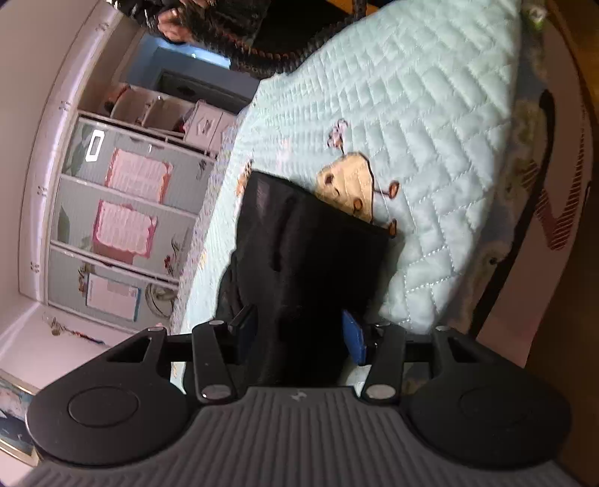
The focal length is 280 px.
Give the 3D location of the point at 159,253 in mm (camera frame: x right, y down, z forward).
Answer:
(-1418, 64, 2515)

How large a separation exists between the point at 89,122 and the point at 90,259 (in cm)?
137.6

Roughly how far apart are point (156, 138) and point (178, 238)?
99.1 centimetres

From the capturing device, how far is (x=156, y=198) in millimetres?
2348

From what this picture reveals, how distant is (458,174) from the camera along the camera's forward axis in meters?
0.120

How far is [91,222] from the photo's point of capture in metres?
2.170

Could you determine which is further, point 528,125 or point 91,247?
point 91,247

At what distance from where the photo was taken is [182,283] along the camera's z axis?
1597mm

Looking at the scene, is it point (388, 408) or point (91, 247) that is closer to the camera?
point (388, 408)

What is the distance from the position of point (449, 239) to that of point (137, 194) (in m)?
2.745

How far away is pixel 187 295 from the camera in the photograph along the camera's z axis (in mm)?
1166

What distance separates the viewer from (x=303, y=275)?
0.447 ft

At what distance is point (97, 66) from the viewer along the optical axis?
1754mm

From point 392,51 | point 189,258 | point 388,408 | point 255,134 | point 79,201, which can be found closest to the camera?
point 388,408

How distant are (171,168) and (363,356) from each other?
2.659m

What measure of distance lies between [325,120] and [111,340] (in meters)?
3.179

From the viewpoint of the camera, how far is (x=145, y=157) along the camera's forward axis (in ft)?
7.204

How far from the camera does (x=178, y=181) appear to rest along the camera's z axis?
7.789ft

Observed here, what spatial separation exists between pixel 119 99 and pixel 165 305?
7.232 feet

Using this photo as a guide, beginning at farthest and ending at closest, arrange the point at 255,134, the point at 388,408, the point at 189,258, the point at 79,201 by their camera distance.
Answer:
the point at 79,201 → the point at 189,258 → the point at 255,134 → the point at 388,408

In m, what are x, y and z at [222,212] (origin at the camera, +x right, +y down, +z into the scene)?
(-0.219, -0.097, 0.744)

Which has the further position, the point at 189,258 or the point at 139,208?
the point at 139,208

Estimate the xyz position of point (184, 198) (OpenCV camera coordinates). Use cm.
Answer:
(-111.2, -45.8, 244.3)
